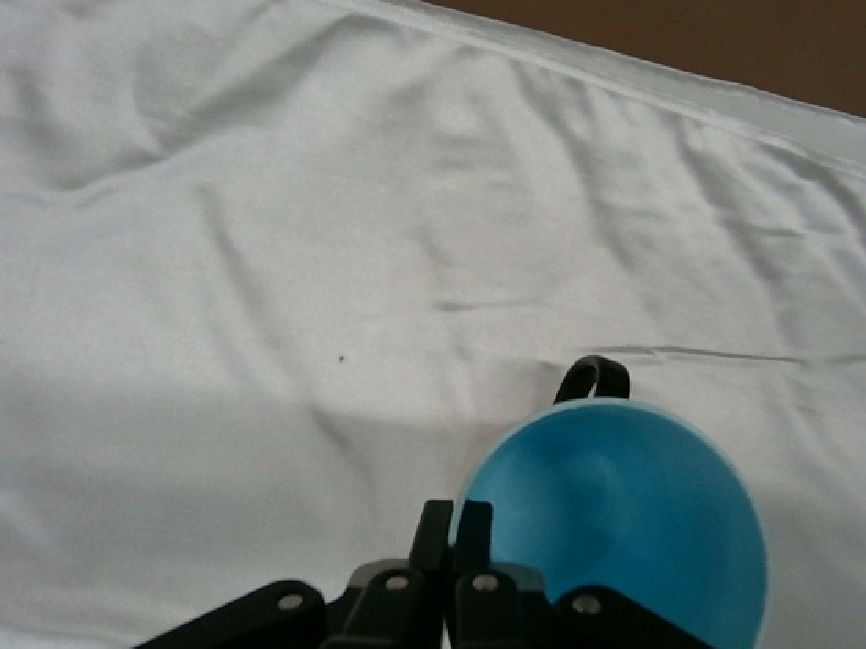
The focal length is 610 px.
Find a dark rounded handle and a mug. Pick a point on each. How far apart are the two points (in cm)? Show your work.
Dark rounded handle: pixel (601, 373), depth ≈ 30.0 cm
Mug: pixel (607, 491), depth ≈ 20.3 cm
Offset in the image plane ≈ 3.5 cm
Depth offset = 30.0 - 20.3 = 9.7 cm
Straight-line distance = √(offset in the image plane² + depth offset²) = √(3.5² + 9.7²) = 10.3 cm
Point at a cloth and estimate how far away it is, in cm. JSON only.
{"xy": [318, 223], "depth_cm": 31.9}
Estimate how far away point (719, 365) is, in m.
0.355
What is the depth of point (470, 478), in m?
0.168
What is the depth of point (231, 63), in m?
0.319
